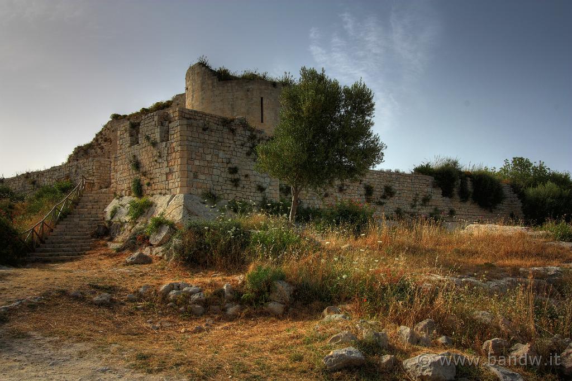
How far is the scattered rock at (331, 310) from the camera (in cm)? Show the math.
Edge pixels: (322, 314), (340, 310)
Real size ≈ 30.9 cm
Size in the image = √((340 − 322)² + (314 − 310)²) = 18 px
Focal length ≈ 370 px
Depth = focal length × real size / size in the image = 370 × 30.9 / 18 = 635.2 cm
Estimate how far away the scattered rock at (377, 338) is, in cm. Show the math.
Edge pixels: (362, 333), (389, 343)
Real size ≈ 37.1 cm
Size in the image = √((389 − 362)² + (343 − 333)²) = 29 px
Depth = focal length × real size / size in the image = 370 × 37.1 / 29 = 473.3 cm
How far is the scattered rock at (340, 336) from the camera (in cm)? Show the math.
Edge pixels: (328, 341), (356, 337)
Real size ≈ 38.3 cm
Size in the image = √((356 − 328)² + (341 − 337)²) = 28 px
Depth = focal length × real size / size in the image = 370 × 38.3 / 28 = 506.1 cm
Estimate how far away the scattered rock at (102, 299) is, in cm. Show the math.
Edge pixels: (92, 300), (112, 298)
Real size ≈ 35.1 cm
Size in the image = √((112 − 92)² + (300 − 298)²) = 20 px
Depth = focal length × real size / size in the image = 370 × 35.1 / 20 = 649.4 cm
